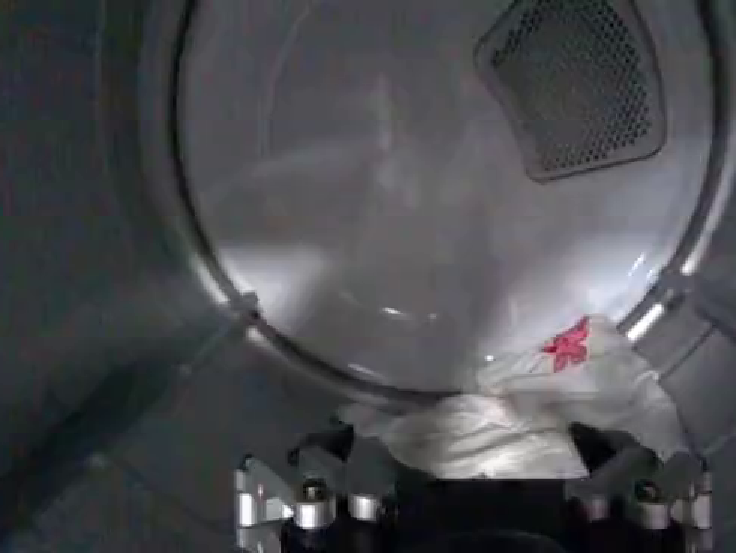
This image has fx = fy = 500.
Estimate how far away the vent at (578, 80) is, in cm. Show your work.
True span ≈ 15.9 cm
Edges: (499, 99), (654, 62)
Apparent span = √((654 - 499)² + (99 - 62)²) = 159 px
Distance from the camera = focal length · true span / apparent span = 500 · 15.9 / 159 = 50.0 cm
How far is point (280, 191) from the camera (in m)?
0.55
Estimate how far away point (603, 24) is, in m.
0.49
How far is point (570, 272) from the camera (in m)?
0.59
